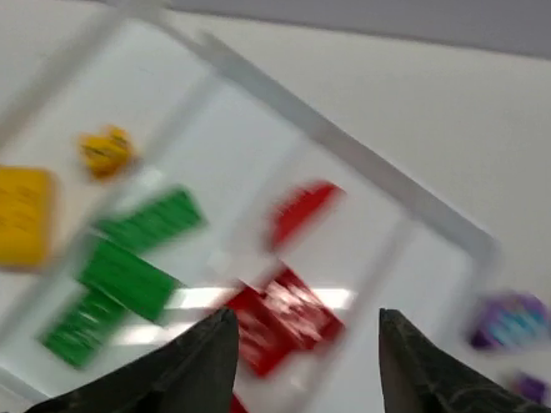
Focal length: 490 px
Input: With the yellow brick near (15, 235) as the goal, is the required motion of the yellow lego near (106, 152) to the left or to the right in the image?
Output: left
Input: For the gripper to distance itself from the green lego near (93, 316), does it need to move left or right?
Output: right
Input: Image-space vertical direction needed to move the yellow lego near (106, 152) onto the green lego near (93, 316): up or down?
Output: down
Input: Vertically in the frame, which direction is the yellow brick near (15, 235) from the yellow lego near (106, 152): down or up?
Output: down
